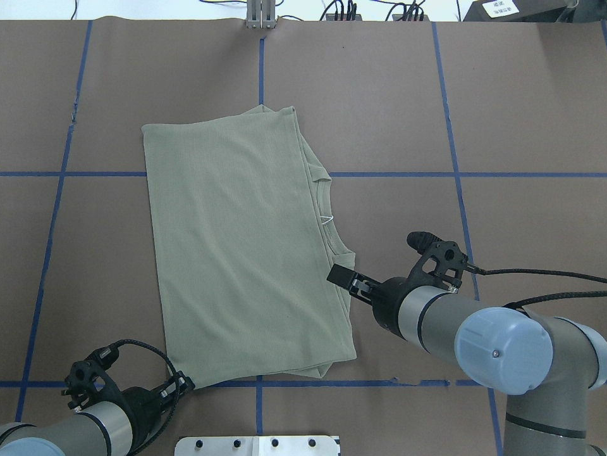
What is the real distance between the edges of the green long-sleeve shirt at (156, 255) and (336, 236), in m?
0.341
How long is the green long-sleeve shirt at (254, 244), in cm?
52.8
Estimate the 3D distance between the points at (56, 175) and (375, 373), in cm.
72.3
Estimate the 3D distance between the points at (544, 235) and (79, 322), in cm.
88.7
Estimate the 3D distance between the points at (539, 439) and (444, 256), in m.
0.216
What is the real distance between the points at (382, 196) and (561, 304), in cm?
38.2
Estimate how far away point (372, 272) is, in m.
0.827
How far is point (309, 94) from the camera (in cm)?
97.3
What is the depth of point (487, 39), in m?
1.027
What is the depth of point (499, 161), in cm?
91.3
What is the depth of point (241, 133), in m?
0.918
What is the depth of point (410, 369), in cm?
76.6
